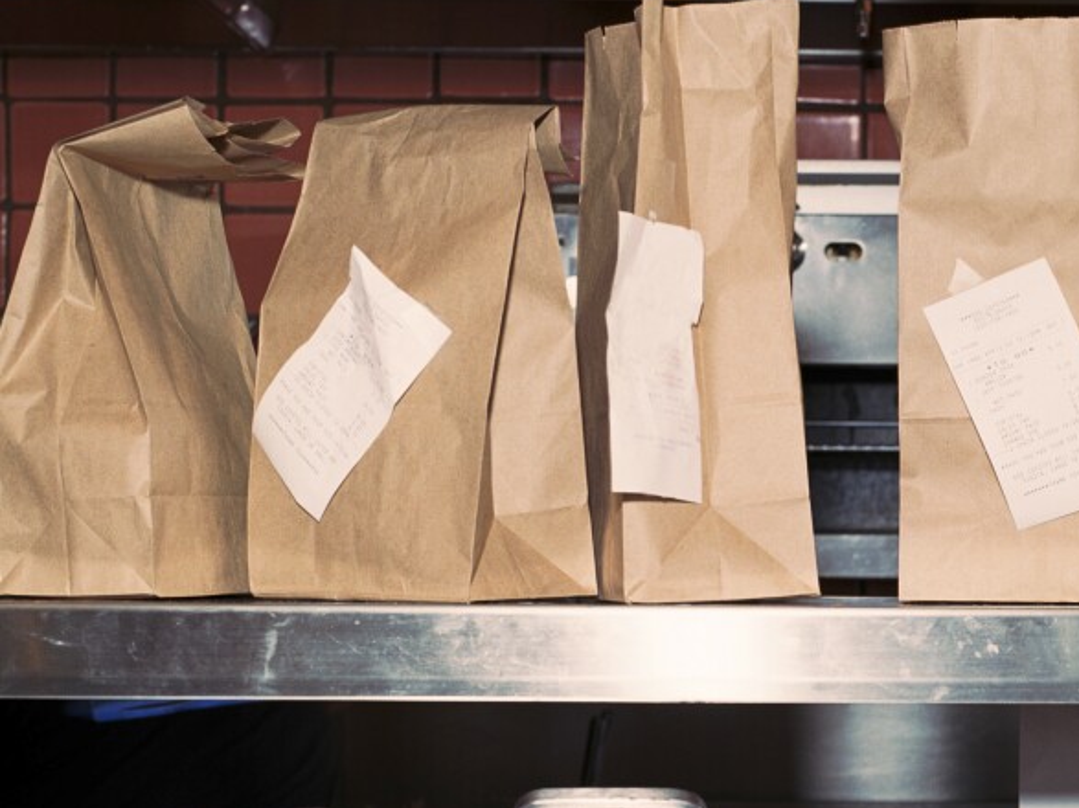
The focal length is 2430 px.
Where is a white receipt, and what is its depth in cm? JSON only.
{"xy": [655, 359], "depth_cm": 127.2}
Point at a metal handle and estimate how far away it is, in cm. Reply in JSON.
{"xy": [613, 807], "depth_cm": 127.4}
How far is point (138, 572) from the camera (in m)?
1.337
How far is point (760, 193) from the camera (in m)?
1.301
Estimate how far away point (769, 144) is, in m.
1.306
